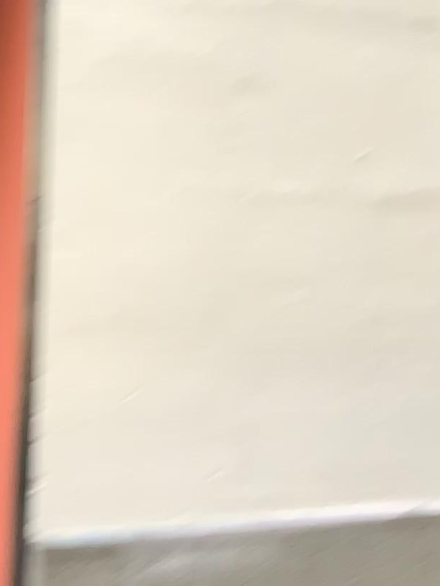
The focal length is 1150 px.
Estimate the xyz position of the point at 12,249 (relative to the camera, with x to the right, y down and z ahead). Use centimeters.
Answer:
(-46, -10, 258)

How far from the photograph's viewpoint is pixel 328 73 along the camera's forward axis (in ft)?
9.22

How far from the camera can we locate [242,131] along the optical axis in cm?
275

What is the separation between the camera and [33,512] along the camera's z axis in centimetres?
264

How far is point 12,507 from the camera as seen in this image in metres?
2.63

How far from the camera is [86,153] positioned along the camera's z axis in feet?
8.63

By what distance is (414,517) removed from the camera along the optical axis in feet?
9.71

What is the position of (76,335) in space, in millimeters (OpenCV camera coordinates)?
(-320, 93, 2648)

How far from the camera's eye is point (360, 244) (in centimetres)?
288

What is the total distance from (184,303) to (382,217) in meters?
0.56

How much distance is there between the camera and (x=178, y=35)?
8.79 feet

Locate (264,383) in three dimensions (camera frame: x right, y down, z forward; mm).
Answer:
(109, 218, 2815)

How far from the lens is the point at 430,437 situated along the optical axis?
2.99 meters
